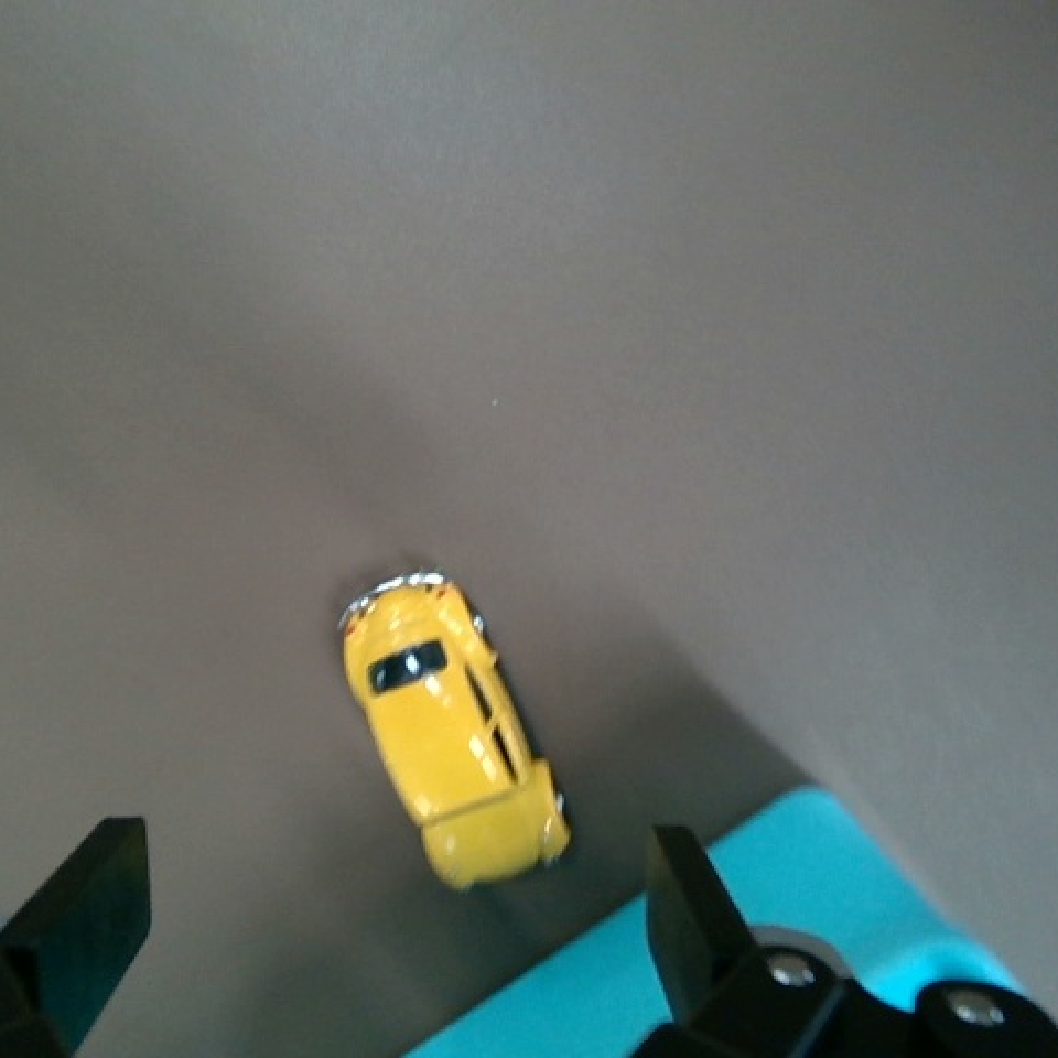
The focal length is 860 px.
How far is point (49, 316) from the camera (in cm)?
28.5
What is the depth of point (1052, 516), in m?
0.271
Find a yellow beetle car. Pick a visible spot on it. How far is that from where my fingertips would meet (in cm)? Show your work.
Where the fingertips would meet: pixel (405, 843), depth ~ 16.4 cm
Yellow beetle car: pixel (483, 799), depth ~ 26.8 cm
Ahead = object depth - fingertip depth = 26.8 - 16.4 = 10.4 cm
Right of the fingertips ~ 1.8 cm
Down from the fingertips ~ 2.4 cm
Straight-line distance = sqrt(ahead**2 + right**2 + down**2) = sqrt(10.4**2 + 1.8**2 + 2.4**2) = 10.8 cm
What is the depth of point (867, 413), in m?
0.270
